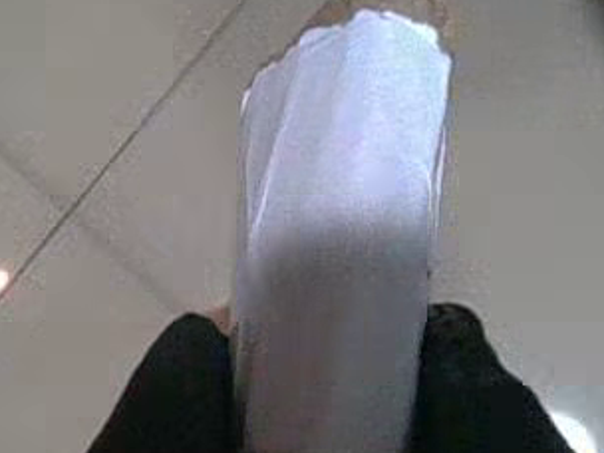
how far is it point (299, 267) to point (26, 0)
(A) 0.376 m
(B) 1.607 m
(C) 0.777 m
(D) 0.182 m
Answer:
(C)
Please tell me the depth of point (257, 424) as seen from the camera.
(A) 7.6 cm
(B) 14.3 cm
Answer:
(A)
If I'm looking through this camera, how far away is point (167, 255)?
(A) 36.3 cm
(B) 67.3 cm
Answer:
(B)
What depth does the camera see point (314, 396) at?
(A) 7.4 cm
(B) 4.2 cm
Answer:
(A)
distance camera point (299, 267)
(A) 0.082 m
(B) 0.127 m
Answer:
(A)
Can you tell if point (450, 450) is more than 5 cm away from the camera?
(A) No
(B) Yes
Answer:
(B)
